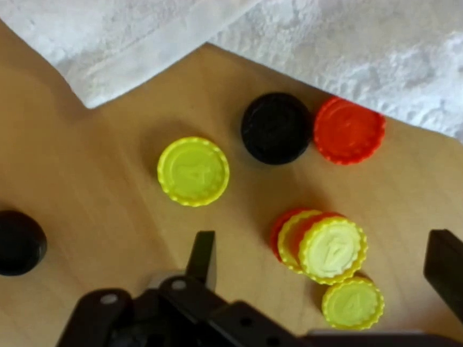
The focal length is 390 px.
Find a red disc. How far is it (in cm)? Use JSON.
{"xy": [348, 131], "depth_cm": 17.3}
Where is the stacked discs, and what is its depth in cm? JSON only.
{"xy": [333, 249], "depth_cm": 17.3}
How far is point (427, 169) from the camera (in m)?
0.18
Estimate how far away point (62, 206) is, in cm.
18.3
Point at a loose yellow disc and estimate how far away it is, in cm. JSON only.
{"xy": [353, 304], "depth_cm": 20.2}
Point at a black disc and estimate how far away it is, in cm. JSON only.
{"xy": [276, 128], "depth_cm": 17.1}
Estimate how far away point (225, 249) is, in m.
0.19
